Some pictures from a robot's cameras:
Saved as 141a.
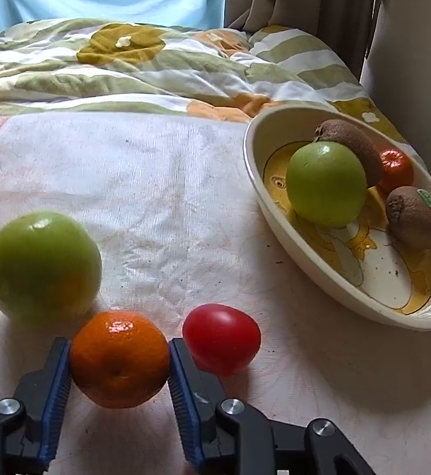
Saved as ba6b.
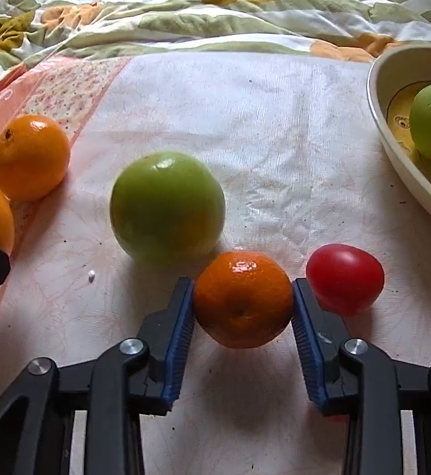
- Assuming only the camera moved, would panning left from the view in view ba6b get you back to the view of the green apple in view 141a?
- no
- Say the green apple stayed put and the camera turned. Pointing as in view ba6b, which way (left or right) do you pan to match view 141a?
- right
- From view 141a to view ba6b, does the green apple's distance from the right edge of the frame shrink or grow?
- shrink
